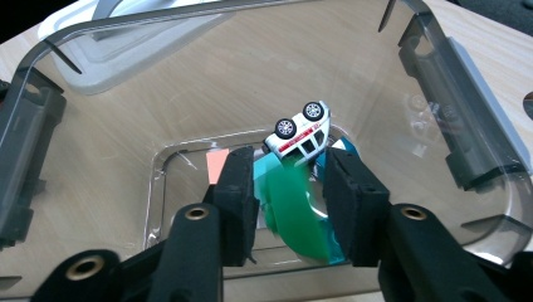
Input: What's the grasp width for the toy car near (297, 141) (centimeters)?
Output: 3.7
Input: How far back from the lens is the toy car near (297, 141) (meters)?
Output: 0.218
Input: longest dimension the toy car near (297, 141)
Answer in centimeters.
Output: 5.3
